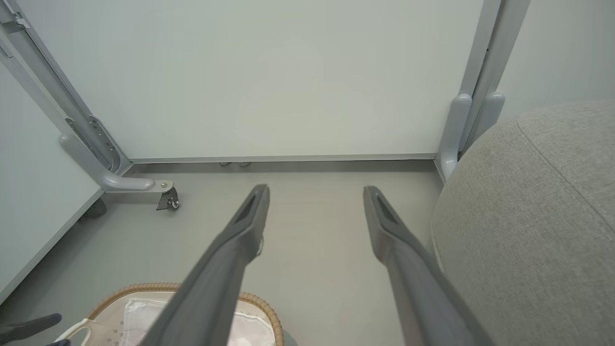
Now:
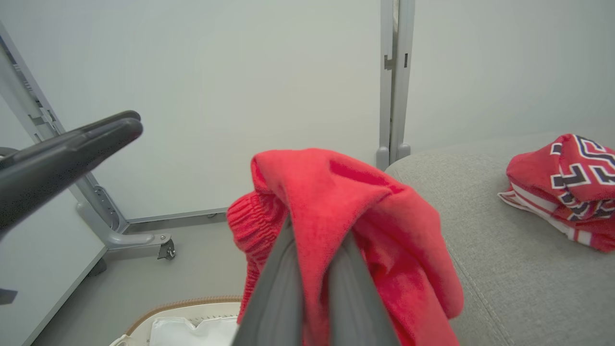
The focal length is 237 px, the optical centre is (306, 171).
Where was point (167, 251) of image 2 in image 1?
[168, 201]
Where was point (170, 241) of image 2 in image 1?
[173, 190]
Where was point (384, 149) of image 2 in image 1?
[465, 97]
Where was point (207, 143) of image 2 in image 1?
[215, 70]
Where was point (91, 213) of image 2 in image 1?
[79, 149]
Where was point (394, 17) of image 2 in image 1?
out of view
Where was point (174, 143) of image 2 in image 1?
[173, 66]
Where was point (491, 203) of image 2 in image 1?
out of view
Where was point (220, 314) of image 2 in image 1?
hidden
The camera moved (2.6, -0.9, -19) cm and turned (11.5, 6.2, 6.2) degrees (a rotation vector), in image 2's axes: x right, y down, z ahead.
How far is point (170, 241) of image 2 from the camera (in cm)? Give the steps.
Same point in image 1: (173, 190)
Lens distortion: small
Corrected for the turn = (173, 190) rotated by (-11.5, -6.2, -6.2) degrees = (136, 260)
Parallax in x = 136 - 170 = -34 px
Pixels from centre = 136 - 306 = -170 px
Depth = (focal length * move right - pixels from centre * move ahead) / parallax = (237 * 2.6 - (-170) * (-19)) / (-34) = (616.2 - 3230) / (-34) = -2613.8 / (-34) = 76.9 cm
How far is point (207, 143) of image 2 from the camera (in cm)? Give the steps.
Same point in image 1: (215, 70)
Lens distortion: small
Corrected for the turn = (215, 70) rotated by (-11.5, -6.2, -6.2) degrees = (183, 130)
Parallax in x = 183 - 207 = -24 px
Pixels from centre = 183 - 306 = -123 px
Depth = (focal length * move right - pixels from centre * move ahead) / parallax = (237 * 2.6 - (-123) * (-19)) / (-24) = (616.2 - 2337) / (-24) = -1720.8 / (-24) = 71.7 cm
